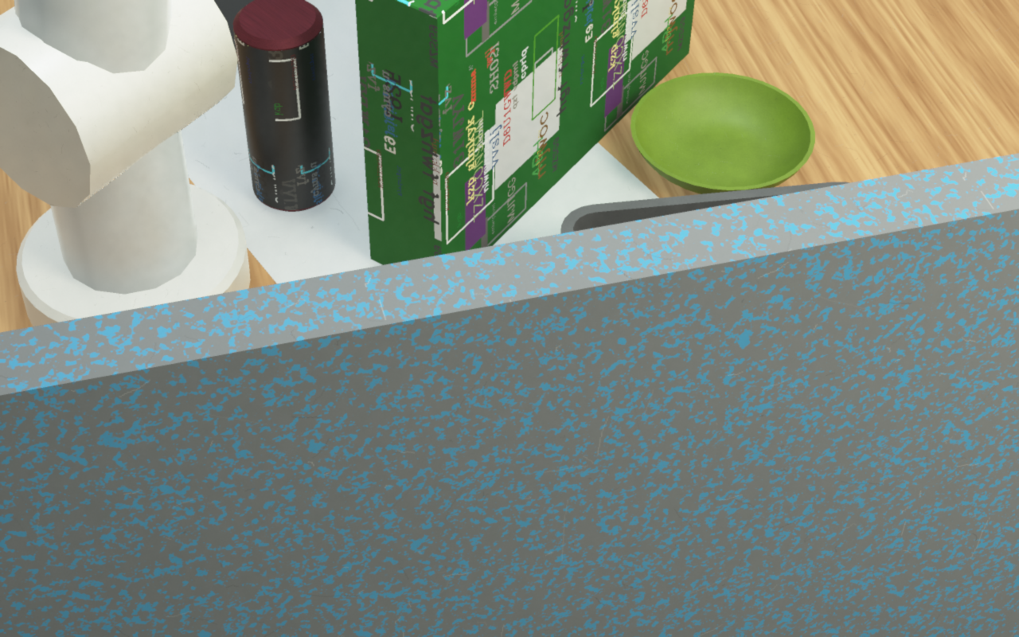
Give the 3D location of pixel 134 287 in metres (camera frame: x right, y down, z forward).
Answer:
(-0.216, -0.018, 0.982)

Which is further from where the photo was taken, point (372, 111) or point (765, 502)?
point (372, 111)

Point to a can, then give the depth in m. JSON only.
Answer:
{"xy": [286, 103], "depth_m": 1.019}

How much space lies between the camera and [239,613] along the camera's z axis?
467 mm

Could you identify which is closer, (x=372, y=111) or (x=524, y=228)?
(x=372, y=111)

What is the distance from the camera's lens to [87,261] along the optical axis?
3.178ft

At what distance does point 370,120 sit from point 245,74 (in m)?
0.093

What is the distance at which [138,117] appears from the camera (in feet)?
2.901

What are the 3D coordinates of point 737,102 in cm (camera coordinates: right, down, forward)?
(15.3, -14.5, 114.8)

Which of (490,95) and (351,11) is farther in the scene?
(351,11)

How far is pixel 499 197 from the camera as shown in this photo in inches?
41.12

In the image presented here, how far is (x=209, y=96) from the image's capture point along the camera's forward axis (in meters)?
0.930

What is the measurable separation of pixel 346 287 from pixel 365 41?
21.39 inches

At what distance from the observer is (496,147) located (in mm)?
1012

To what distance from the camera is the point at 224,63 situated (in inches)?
36.35

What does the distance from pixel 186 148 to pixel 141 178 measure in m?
0.201

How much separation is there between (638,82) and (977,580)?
64.2cm

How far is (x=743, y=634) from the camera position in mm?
546
